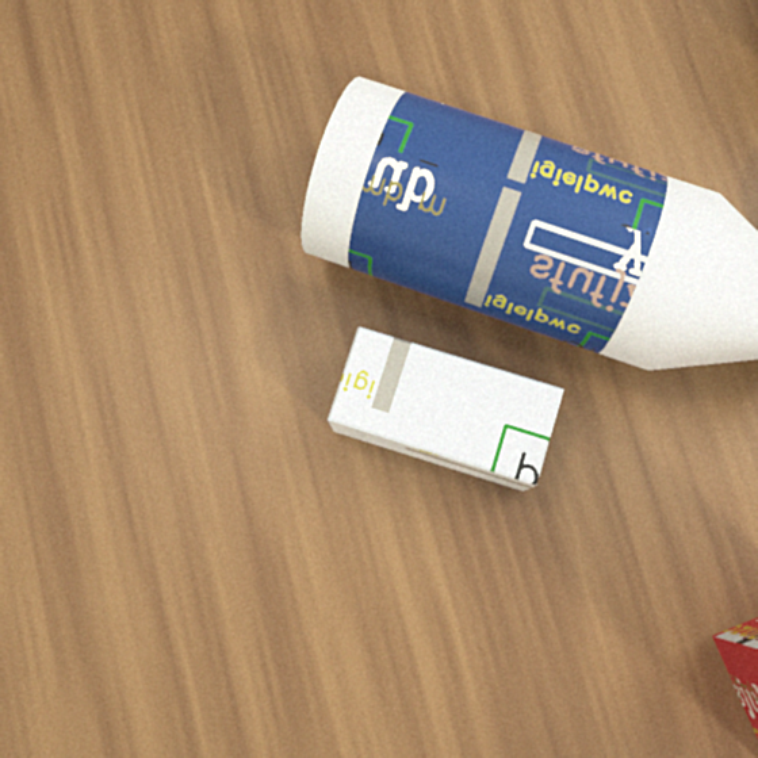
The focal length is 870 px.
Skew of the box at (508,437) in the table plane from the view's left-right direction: 18°
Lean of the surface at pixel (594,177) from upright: 67°
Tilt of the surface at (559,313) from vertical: 26°
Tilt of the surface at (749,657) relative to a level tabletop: 90°
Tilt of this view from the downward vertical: 11°
